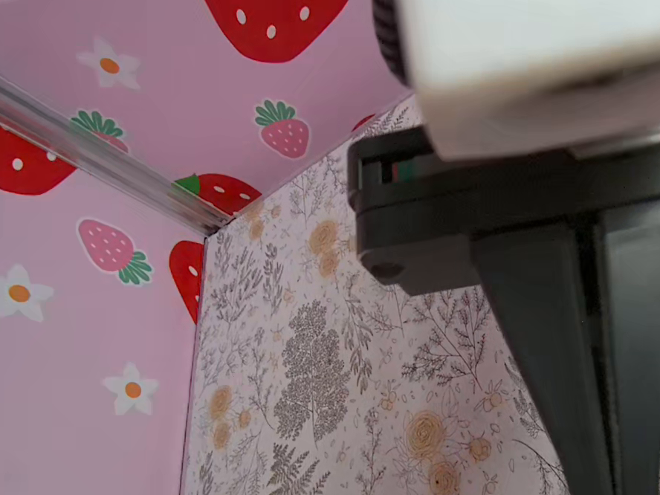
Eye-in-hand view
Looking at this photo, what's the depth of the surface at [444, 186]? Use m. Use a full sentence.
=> Relative to the camera, the surface at [444, 186] sits at a depth of 0.106m.
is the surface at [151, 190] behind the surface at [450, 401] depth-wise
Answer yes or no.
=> Yes
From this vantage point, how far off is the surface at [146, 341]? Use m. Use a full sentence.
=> From the viewpoint of this photo, the surface at [146, 341] is 0.719m away.
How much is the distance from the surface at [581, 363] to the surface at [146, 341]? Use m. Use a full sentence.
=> Between the surface at [581, 363] and the surface at [146, 341], the distance is 0.695m.
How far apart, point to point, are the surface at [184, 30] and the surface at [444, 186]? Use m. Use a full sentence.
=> distance from the surface at [184, 30] to the surface at [444, 186] is roughly 0.606m
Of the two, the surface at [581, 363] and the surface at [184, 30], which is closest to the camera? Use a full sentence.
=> For the surface at [581, 363] versus the surface at [184, 30], closer to the camera is the surface at [581, 363].
